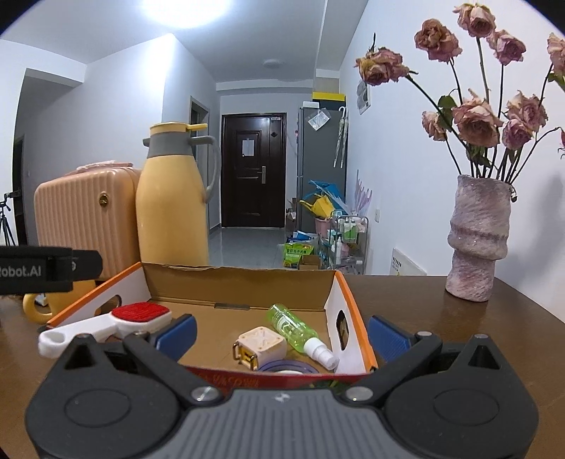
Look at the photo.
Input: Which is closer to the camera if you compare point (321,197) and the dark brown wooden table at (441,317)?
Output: dark brown wooden table at (441,317)
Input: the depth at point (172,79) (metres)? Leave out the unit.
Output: 2.31
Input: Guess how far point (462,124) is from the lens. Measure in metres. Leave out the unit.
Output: 0.26
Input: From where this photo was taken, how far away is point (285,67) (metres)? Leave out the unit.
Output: 3.31
